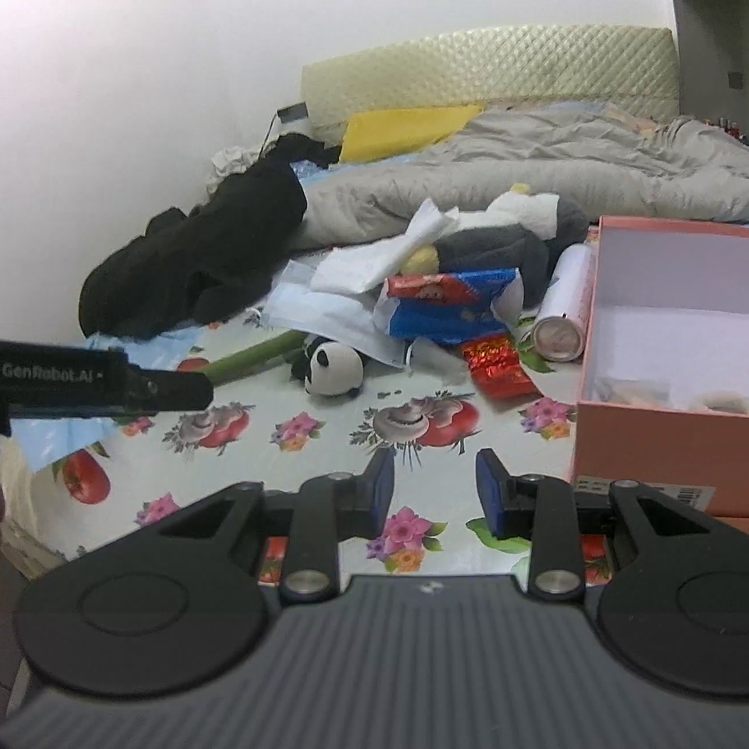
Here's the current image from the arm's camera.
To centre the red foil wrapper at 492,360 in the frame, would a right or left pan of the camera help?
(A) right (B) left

A

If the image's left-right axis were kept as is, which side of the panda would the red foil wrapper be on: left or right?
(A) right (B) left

A

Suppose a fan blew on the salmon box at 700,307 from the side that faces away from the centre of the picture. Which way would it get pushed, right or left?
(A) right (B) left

B

